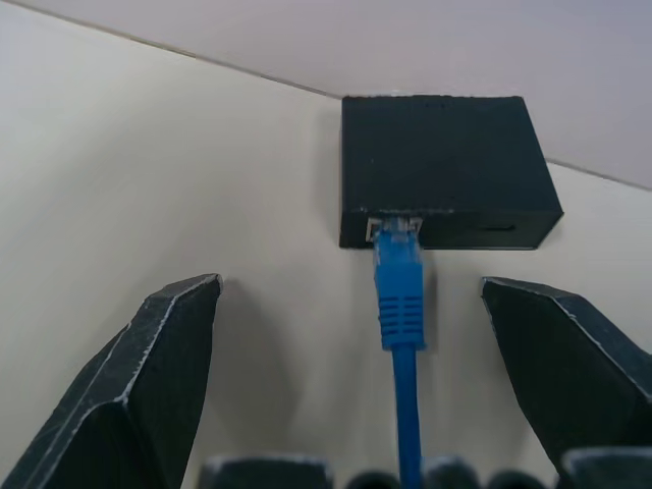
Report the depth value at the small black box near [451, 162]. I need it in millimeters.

The small black box near [451, 162] sits about 102 mm away.

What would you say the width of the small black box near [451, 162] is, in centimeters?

Roughly 5.2 cm.

